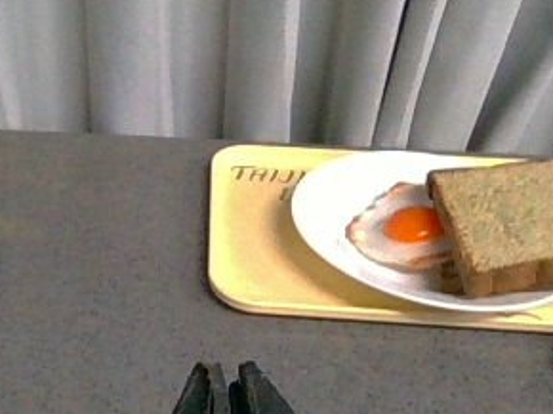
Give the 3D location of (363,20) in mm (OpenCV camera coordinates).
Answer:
(71, -157, 664)

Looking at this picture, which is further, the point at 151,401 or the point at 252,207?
the point at 252,207

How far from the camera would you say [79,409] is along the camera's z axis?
41.4 cm

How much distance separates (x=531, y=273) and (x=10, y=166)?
0.436 metres

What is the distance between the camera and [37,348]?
0.453 metres

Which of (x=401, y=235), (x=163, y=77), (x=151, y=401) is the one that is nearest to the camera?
(x=151, y=401)

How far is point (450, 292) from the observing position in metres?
0.521

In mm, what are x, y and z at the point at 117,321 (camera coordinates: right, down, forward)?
(-103, 74, 483)

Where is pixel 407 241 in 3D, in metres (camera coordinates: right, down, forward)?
(0.090, 0.025, 0.558)

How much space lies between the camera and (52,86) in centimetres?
70.1

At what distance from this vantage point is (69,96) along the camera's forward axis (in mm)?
707

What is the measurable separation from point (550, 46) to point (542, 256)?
27.4 centimetres

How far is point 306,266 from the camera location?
55.7cm

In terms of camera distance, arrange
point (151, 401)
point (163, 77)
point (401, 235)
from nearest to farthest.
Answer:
point (151, 401), point (401, 235), point (163, 77)

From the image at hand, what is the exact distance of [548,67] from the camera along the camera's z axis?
705 mm

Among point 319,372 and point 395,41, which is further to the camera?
point 395,41

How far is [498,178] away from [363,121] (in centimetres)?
18.3

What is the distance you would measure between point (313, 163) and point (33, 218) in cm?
25.3

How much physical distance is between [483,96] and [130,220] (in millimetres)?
338

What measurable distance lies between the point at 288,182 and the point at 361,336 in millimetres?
202

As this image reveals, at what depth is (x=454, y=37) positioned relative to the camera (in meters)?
0.677

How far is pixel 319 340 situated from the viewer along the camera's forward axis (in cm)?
49.1
